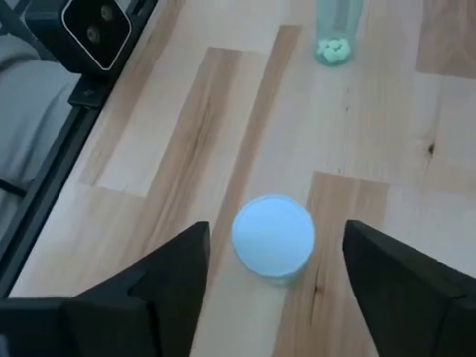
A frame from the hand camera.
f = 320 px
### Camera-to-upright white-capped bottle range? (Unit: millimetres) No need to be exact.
100 mm.

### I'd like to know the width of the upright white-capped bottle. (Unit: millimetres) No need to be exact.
26 mm.

